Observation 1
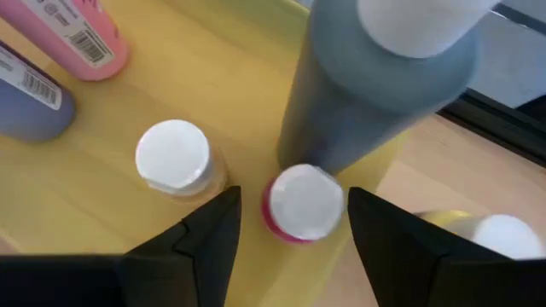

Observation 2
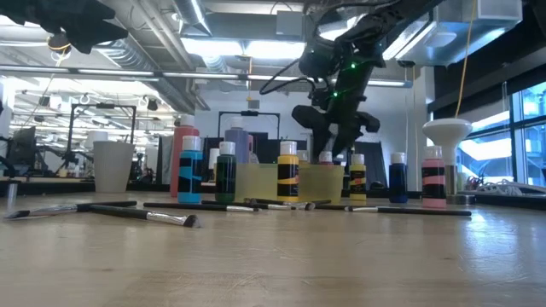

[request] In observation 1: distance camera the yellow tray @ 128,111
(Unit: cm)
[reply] I'd say 20.9 cm.
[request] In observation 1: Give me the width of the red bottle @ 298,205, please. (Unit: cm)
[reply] The red bottle @ 298,205: about 2.7 cm.
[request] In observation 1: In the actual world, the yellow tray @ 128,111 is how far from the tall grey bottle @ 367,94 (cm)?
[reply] That's roughly 19.2 cm.
